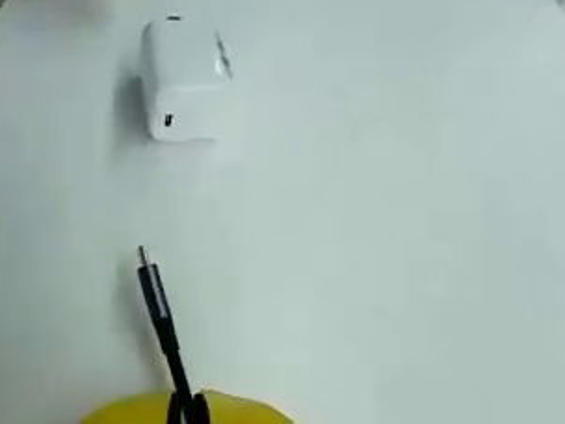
How far is pixel (290,309) from me, looking through this camera (centimeters)? A rough figure will do. Just the number.
Answer: 16
Estimate the distance between the camera and pixel (134,341). Use centimeters. A rough figure will do. Just the number.
Answer: 13
Estimate how far from the lens pixel (45,41) is. Use centimeters. A rough figure will do. Just the number.
Answer: 18
